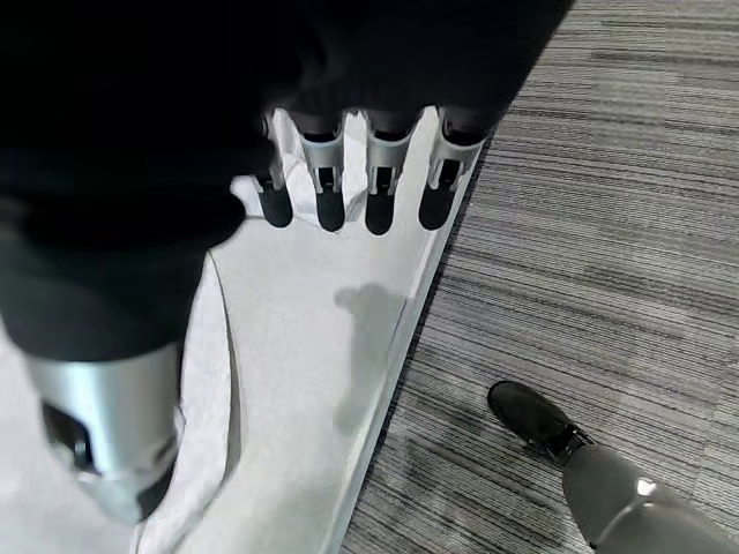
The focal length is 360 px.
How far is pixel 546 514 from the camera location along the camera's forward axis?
51.9 cm

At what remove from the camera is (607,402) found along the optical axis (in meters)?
0.527

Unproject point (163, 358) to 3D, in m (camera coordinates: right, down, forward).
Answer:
(-0.033, 0.011, 0.063)

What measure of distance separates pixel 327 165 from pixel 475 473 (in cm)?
56.2

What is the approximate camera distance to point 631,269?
0.555m

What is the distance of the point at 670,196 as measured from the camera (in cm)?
56.0

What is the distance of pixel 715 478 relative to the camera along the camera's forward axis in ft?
1.540

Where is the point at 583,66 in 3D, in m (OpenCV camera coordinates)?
(0.416, -0.411, 0.655)

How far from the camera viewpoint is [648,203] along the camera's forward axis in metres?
0.568

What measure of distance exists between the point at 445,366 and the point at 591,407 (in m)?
0.213

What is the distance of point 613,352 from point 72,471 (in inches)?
25.40

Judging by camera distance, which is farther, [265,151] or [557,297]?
[557,297]

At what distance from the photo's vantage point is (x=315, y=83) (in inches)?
2.57

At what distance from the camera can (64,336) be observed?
53 millimetres

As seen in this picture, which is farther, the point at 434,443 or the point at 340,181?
the point at 434,443

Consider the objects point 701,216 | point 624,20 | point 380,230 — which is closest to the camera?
point 380,230

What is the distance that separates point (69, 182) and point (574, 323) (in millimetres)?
642

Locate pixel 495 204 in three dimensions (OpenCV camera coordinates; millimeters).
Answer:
(255, -159, 647)

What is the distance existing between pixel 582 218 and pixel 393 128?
1.973 ft

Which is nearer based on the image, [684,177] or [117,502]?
[117,502]

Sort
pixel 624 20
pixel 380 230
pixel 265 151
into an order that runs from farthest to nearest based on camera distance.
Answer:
pixel 624 20 > pixel 380 230 > pixel 265 151

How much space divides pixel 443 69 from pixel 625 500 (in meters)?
0.379

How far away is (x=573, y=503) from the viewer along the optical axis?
0.392m
